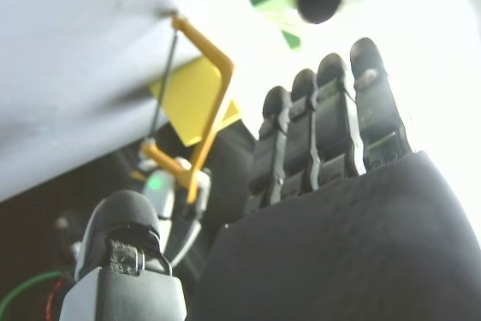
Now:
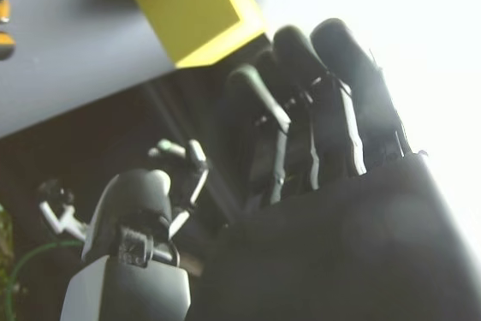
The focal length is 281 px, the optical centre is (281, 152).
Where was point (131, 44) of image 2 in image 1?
[122, 122]
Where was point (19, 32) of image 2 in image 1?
[57, 123]
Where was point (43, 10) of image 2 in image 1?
[84, 107]
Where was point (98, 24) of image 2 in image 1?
[111, 111]
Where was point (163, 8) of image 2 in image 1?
[176, 103]
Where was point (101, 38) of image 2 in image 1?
[106, 120]
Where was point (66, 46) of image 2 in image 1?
[79, 129]
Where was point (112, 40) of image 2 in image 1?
[112, 121]
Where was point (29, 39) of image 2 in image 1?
[59, 127]
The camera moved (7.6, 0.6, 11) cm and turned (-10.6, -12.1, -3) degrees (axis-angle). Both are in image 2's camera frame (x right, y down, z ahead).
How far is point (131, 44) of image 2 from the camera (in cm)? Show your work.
Same point in image 1: (122, 122)
Lens distortion: small
With the camera's turn undone = (122, 122) rotated by (10.6, 12.1, 3) degrees = (192, 66)
Parallax in x = 192 - 131 = 61 px
Pixels from centre = 192 - 281 = -89 px
Depth = (focal length * move right - pixels from centre * move ahead) / parallax = (281 * 7.6 - (-89) * 11) / 61 = (2135.6 - (-979)) / 61 = 3114.6 / 61 = 51.1 cm
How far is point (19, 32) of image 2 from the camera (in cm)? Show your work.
Same point in image 1: (57, 123)
Lens distortion: too large to triangulate
Estimated depth: about 29.8 cm
